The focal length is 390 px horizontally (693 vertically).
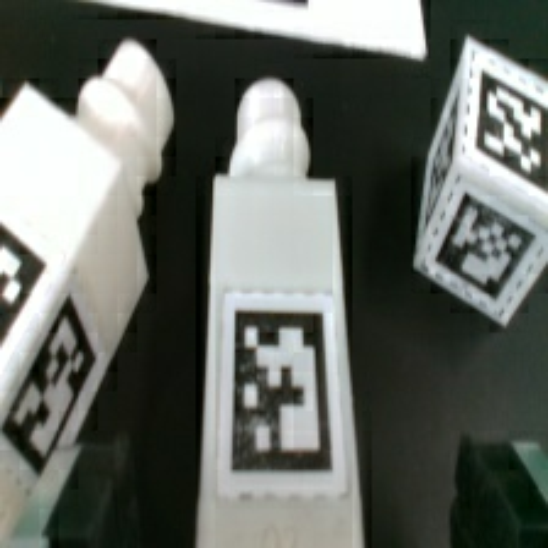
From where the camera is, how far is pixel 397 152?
14.4cm

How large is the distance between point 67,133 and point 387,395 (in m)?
0.10

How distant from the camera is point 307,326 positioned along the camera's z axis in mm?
83

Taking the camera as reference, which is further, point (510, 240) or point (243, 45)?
point (243, 45)

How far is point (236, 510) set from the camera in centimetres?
7.0

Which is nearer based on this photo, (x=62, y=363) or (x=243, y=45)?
(x=62, y=363)

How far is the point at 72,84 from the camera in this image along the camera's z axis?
0.14m

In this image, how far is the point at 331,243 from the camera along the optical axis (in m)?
0.09

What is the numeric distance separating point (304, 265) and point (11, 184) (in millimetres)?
69

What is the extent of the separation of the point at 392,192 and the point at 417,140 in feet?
0.06

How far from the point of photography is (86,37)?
0.494ft

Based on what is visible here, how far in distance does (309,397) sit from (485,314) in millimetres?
77

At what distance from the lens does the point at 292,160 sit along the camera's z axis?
0.11 metres

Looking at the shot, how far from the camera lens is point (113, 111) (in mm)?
107

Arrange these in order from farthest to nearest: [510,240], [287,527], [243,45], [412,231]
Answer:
[243,45] > [412,231] > [510,240] > [287,527]

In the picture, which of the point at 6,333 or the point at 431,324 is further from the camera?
the point at 431,324

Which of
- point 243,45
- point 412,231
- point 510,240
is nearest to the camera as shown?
point 510,240

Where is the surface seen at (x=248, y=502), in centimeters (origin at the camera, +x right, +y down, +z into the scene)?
(-0.5, 2.4, 7.1)

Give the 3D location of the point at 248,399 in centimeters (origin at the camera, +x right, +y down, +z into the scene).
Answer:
(-0.6, 1.5, 7.7)

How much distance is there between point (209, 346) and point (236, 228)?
1.8cm

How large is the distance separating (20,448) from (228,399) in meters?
0.05

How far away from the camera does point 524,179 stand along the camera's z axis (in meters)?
0.10

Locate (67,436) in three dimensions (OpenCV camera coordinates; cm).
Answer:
(-5.3, 2.4, 9.8)
